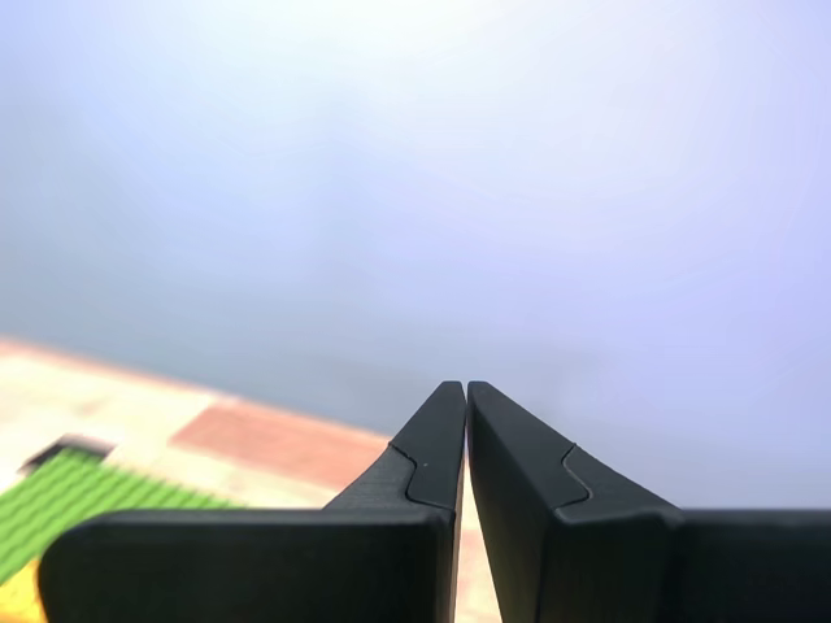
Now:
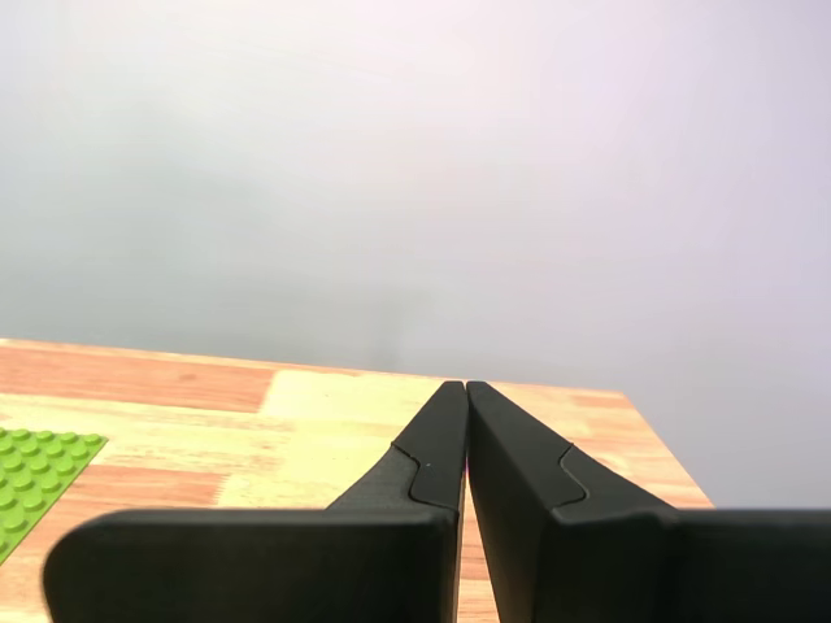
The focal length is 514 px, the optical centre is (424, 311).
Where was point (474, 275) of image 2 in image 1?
[646, 343]
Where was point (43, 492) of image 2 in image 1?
hidden
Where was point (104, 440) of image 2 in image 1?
hidden
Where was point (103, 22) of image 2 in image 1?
[318, 95]
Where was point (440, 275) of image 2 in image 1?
[609, 339]
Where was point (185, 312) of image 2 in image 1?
[358, 348]
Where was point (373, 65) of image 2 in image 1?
[559, 129]
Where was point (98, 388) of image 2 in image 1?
[304, 465]
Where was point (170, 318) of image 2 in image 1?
[345, 352]
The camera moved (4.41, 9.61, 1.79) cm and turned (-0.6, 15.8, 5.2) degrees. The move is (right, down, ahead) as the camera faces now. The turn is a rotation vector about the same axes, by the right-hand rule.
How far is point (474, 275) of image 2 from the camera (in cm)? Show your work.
Match in image 1: (646, 343)
Lens distortion: small
Without the rotation = (646, 343) rotated by (0.6, -15.8, -5.2) degrees = (494, 323)
Parallax in y = 323 - 275 = 48 px
Pixels from centre = 323 - 311 = 12 px
Depth = (focal length * move down - pixels from centre * move ahead) / parallax = (514 * 9.61 - 12 * 1.79) / 48 = (4939.54 - 21.48) / 48 = 4918.06 / 48 = 102.5 cm
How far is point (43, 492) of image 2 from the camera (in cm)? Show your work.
Match in image 1: hidden, so can't triangulate
Depth ≈ 32.4 cm
